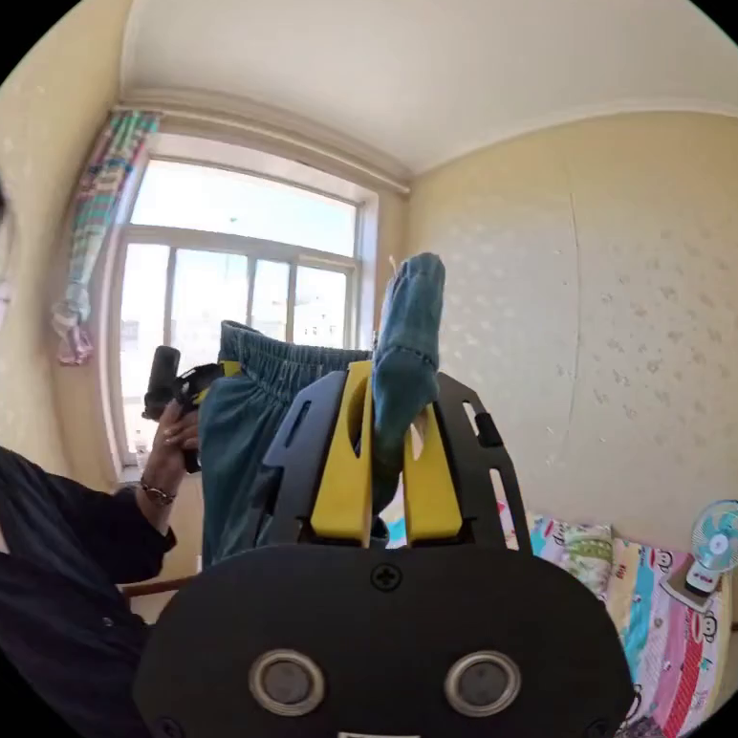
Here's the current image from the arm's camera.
Q1. Find the distance between the surface at (524, 471) and the camera.
A. 1.40 m
B. 0.67 m
C. 0.32 m
A1. A.

Q2. I want the one farther from the camera, the surface at (573, 470) or the surface at (314, 135).
A. the surface at (573, 470)
B. the surface at (314, 135)
A2. B.

Q3. Judging by depth only, is the surface at (448, 516) nearer to the viewer than the surface at (268, 275)?
A. No
B. Yes
A3. B.

Q4. If you stretched a string from the surface at (448, 516) straight to the surface at (277, 200), how long would it be?
A. 4.49 m
B. 1.22 m
C. 2.35 m
A4. C.

Q5. How far away does the surface at (302, 239) sit from the point where this was shot?
A. 3.96 m
B. 2.78 m
C. 1.37 m
D. 1.95 m
A5. D.

Q6. Camera-to-surface at (277, 200) range?
A. 1.81 m
B. 1.07 m
A6. A.

Q7. how far between the surface at (268, 275) and the surface at (314, 135)
A. 1.15 m
B. 0.40 m
C. 0.24 m
D. 0.68 m
A7. A.

